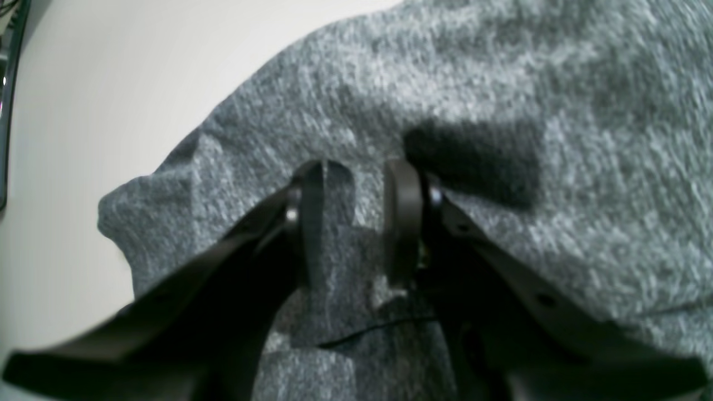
Give the 3D distance separating the point at (68, 305) and the point at (49, 304). A rough figure will do.
-> 3 cm.
Give the 3D distance separating the point at (173, 293) and the point at (29, 262).
[A] 21 cm
[B] 30 cm
-> [B]
Depth of the point at (20, 326) from the viewer?
[A] 14 cm
[B] 48 cm
[C] 26 cm
[D] 90 cm
-> [C]
what's the real distance the point at (20, 326) to the point at (49, 225)
[A] 11 cm
[B] 17 cm
-> [A]
The point at (49, 304) is further than the point at (276, 222) by how much?
[A] 135 cm
[B] 15 cm
[C] 31 cm
[D] 65 cm
-> [B]
How much distance separates the camera from the point at (173, 293)?
[A] 9 cm
[B] 6 cm
-> [B]
